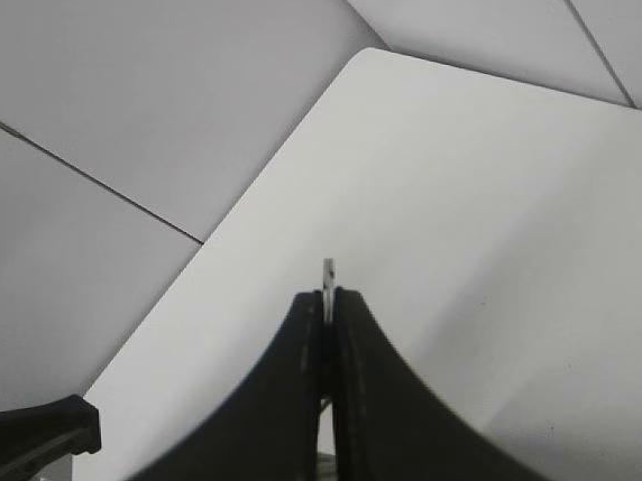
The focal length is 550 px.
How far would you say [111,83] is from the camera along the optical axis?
60.2 cm

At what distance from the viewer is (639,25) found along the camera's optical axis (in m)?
0.28

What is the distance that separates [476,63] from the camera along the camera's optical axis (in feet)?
1.67

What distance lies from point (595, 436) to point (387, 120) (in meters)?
0.37

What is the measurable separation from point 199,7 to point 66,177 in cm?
24.1

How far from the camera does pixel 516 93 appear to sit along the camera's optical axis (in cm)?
43.9

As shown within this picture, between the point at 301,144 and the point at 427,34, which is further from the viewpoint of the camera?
the point at 301,144

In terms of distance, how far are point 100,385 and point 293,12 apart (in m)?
0.54

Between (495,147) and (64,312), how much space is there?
54.4 centimetres

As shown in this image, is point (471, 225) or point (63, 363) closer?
point (471, 225)

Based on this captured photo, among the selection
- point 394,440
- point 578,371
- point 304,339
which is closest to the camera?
point 394,440

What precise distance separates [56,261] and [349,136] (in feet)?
1.22

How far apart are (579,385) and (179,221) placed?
52.7 centimetres

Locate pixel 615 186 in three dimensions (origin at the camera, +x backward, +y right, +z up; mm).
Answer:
(-331, 179, 33)

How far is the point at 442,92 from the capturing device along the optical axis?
1.691ft

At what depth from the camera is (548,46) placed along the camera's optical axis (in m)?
0.38

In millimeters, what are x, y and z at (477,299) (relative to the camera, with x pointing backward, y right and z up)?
(-364, 103, -39)

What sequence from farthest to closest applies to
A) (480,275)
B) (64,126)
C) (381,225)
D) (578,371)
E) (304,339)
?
(64,126), (381,225), (480,275), (578,371), (304,339)

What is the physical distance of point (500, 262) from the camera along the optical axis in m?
0.37

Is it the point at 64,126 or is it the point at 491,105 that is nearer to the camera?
the point at 491,105

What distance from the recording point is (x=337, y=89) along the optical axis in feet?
2.25

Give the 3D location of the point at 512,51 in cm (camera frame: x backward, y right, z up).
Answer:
(-42.5, 15.0, 14.9)

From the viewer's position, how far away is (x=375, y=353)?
9.0cm
